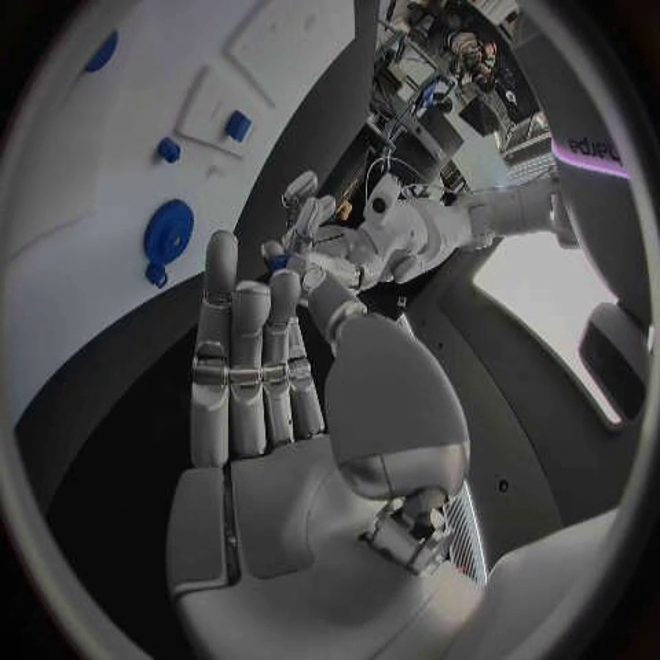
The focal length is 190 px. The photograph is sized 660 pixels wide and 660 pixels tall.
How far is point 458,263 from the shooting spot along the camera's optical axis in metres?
2.221

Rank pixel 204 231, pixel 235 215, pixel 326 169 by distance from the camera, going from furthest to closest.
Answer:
pixel 326 169, pixel 235 215, pixel 204 231

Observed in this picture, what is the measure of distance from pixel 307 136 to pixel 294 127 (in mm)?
68

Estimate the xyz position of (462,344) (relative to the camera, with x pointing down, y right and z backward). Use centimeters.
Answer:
(13.6, 157.3, -177.2)

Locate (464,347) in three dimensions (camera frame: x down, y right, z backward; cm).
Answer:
(16.0, 157.2, -174.5)

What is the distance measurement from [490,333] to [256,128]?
216.3 cm

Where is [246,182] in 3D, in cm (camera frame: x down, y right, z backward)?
(-17.9, -11.8, -23.3)

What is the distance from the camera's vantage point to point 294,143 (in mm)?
268

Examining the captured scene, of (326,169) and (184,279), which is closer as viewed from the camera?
(184,279)

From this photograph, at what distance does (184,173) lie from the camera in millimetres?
125

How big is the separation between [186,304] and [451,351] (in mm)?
2403

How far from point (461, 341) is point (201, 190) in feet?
7.840

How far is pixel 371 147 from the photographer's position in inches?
43.49

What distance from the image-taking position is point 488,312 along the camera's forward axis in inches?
59.63

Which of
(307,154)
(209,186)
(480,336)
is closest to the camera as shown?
(209,186)

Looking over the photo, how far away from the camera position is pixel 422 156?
872 mm

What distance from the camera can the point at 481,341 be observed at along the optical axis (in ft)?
4.890

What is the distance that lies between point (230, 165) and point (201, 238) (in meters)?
0.092

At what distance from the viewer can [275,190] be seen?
34.2 centimetres

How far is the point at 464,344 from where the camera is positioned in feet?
5.752

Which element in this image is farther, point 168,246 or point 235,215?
point 235,215

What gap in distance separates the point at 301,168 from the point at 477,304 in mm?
2226
